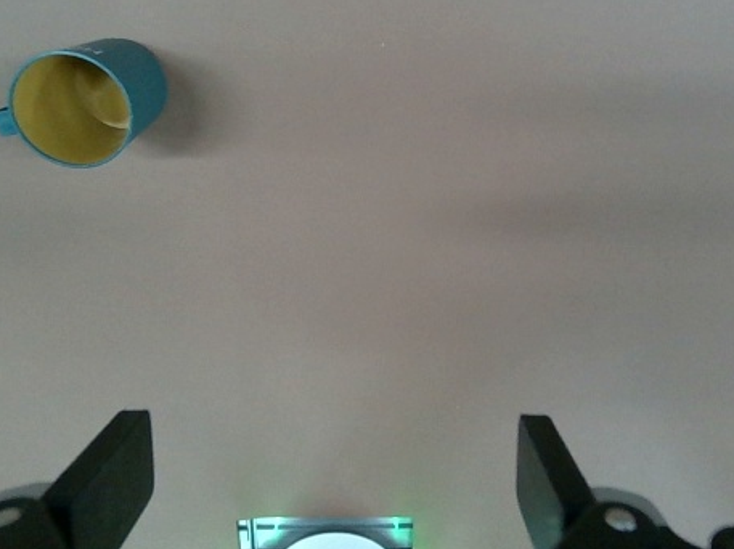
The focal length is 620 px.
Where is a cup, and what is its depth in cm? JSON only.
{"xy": [81, 101], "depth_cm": 51.1}
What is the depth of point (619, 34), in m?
0.505
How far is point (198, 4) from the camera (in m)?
0.487
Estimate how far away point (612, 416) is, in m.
0.652
